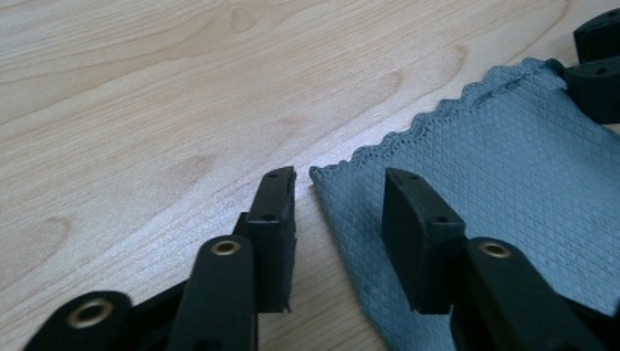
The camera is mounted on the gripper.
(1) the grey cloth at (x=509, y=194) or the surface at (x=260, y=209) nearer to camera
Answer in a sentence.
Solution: Of the grey cloth at (x=509, y=194) and the surface at (x=260, y=209), nearest the camera position is the surface at (x=260, y=209).
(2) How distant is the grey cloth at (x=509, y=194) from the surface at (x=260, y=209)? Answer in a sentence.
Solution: The straight-line distance between the surface at (x=260, y=209) and the grey cloth at (x=509, y=194) is 3 in.
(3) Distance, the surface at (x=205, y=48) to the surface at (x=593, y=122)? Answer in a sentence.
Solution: Taking depth into account, the surface at (x=205, y=48) and the surface at (x=593, y=122) are 6 in apart.
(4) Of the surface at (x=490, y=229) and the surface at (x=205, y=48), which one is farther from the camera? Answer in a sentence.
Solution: Between the surface at (x=205, y=48) and the surface at (x=490, y=229), the object deeper in the scene is the surface at (x=205, y=48).
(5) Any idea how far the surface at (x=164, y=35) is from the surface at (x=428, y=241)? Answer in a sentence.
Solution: Between the surface at (x=164, y=35) and the surface at (x=428, y=241), the distance is 5 in.
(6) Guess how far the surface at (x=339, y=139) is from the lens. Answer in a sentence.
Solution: Relative to the camera, the surface at (x=339, y=139) sits at a depth of 5 in.
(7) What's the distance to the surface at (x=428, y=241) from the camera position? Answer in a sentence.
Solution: The range from the camera to the surface at (x=428, y=241) is 3 in.
